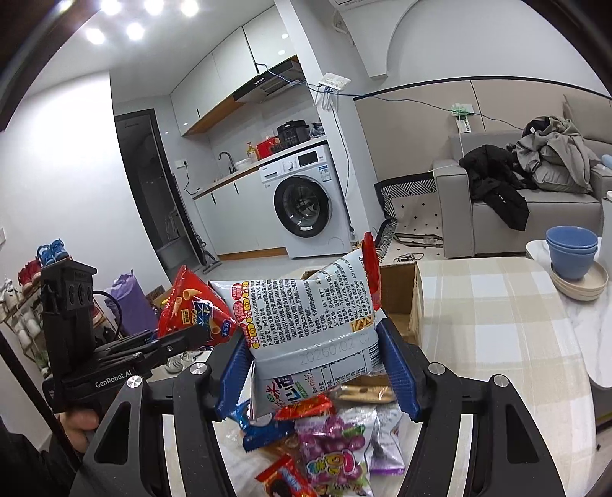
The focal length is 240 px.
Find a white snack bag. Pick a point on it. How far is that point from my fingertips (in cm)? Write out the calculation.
Where the fingertips would meet: at (318, 330), depth ≈ 12.9 cm
White snack bag: at (311, 337), depth ≈ 10.1 cm
Ahead = object depth - fingertip depth = 10.1 - 12.9 = -2.8 cm
Right of the fingertips ≈ -0.4 cm
Down from the fingertips ≈ -0.5 cm
Distance = √(ahead² + right² + down²) = √((-2.8)² + (-0.4)² + (-0.5)²) = 2.9 cm
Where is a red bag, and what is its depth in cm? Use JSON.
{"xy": [194, 302], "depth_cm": 14.9}
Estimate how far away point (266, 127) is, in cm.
227.8
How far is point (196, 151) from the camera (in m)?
2.649
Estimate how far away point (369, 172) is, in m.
1.969
